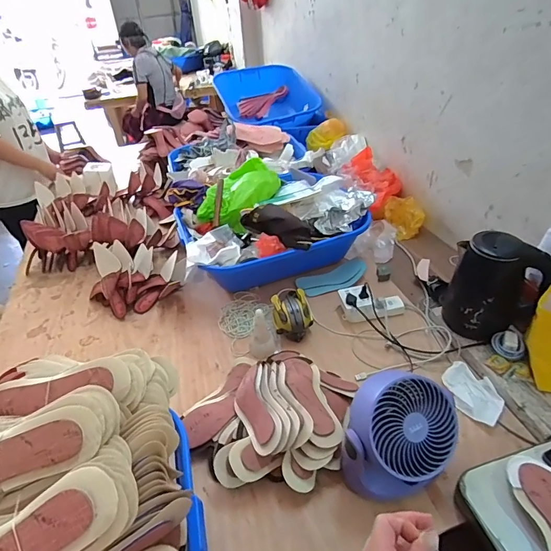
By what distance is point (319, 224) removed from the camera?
125.1 cm

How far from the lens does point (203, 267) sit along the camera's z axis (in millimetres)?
1115

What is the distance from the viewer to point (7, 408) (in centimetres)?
58.7

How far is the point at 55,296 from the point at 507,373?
1367 millimetres

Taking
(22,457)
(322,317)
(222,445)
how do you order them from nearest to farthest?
(22,457) → (222,445) → (322,317)

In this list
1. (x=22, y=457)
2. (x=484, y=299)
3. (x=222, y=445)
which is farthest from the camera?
(x=484, y=299)

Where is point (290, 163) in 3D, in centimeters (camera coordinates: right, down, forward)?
(6.3, -45.5, 158.9)

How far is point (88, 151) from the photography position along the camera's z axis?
2.04m

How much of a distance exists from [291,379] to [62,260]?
3.440ft

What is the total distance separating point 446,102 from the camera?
1.23m

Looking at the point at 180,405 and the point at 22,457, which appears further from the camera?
the point at 180,405

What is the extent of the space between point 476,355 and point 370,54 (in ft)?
4.09

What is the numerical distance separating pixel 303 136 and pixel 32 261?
53.63 inches

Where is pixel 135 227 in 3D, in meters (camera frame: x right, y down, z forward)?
(-0.492, -0.167, 1.365)

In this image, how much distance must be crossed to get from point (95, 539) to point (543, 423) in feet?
2.82

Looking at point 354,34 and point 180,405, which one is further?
point 354,34

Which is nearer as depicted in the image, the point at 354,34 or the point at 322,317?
the point at 322,317

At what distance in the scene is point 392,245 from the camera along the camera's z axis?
1432 millimetres

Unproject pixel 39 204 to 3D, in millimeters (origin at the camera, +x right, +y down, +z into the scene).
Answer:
(-1026, -308, 1695)

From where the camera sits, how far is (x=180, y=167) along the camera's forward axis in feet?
5.75

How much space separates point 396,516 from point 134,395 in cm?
43.5

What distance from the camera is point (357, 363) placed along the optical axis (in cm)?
101.9

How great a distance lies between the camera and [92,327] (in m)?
1.19
